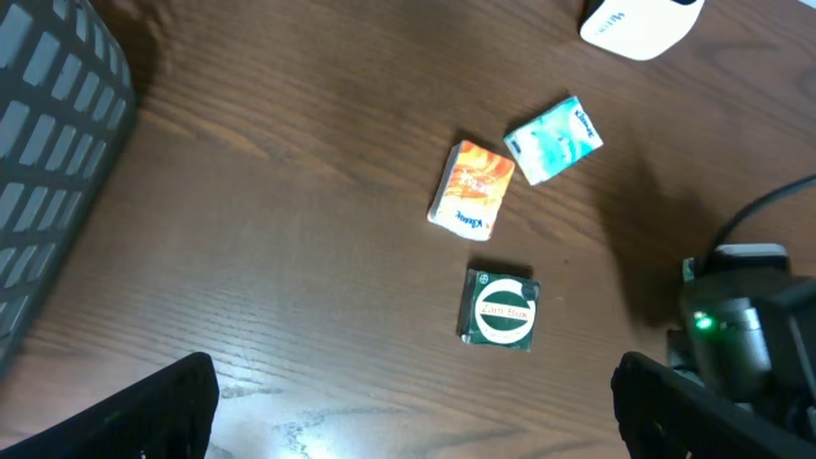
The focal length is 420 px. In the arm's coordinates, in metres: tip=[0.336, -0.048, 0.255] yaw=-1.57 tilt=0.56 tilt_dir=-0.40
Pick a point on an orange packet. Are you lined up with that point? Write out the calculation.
Orange packet: pixel (477, 176)
Going straight down, the gripper lands at: (333, 286)
Gap right in the image ≈ 0.115 m
Gap up in the image ≈ 0.094 m
Image right, in the arm's axes = (cos(yaw), sin(yaw)) = (cos(-1.57), sin(-1.57)) = (0.001, -1.000)
Image up, in the arm's axes = (-sin(yaw), cos(yaw)) = (1.000, 0.001)
Move = gap right × image right + gap up × image up = 0.115 × (0.001, -1.000) + 0.094 × (1.000, 0.001) = (0.094, -0.115) m
Goal = tip + move = (0.336, -0.048) + (0.094, -0.115) = (0.430, -0.163) m
Length of the move = √(0.094² + (-0.115)²) = 0.149 m
Lined up (within 0.02 m)? 0.149 ≥ 0.02, so no
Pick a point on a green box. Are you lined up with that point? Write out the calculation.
Green box: pixel (500, 297)
Going straight down, the gripper lands at: (333, 286)
Gap right in the image ≈ 0.140 m
Gap up in the image ≈ -0.008 m
Image right, in the arm's axes = (cos(yaw), sin(yaw)) = (cos(-1.57), sin(-1.57)) = (0.001, -1.000)
Image up, in the arm's axes = (-sin(yaw), cos(yaw)) = (1.000, 0.001)
Move = gap right × image right + gap up × image up = 0.140 × (0.001, -1.000) + (-0.008) × (1.000, 0.001) = (-0.008, -0.140) m
Goal = tip + move = (0.336, -0.048) + (-0.008, -0.140) = (0.328, -0.188) m
Length of the move = √((-0.008)² + (-0.140)²) = 0.140 m
Lined up (within 0.02 m)? 0.140 ≥ 0.02, so no
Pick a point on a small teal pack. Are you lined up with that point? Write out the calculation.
Small teal pack: pixel (556, 139)
Going straight down, the gripper lands at: (333, 286)
Gap right in the image ≈ 0.189 m
Gap up in the image ≈ 0.132 m
Image right, in the arm's axes = (cos(yaw), sin(yaw)) = (cos(-1.57), sin(-1.57)) = (0.001, -1.000)
Image up, in the arm's axes = (-sin(yaw), cos(yaw)) = (1.000, 0.001)
Move = gap right × image right + gap up × image up = 0.189 × (0.001, -1.000) + 0.132 × (1.000, 0.001) = (0.132, -0.189) m
Goal = tip + move = (0.336, -0.048) + (0.132, -0.189) = (0.468, -0.237) m
Length of the move = √(0.132² + (-0.189)²) = 0.231 m
Lined up (within 0.02 m)? 0.231 ≥ 0.02, so no
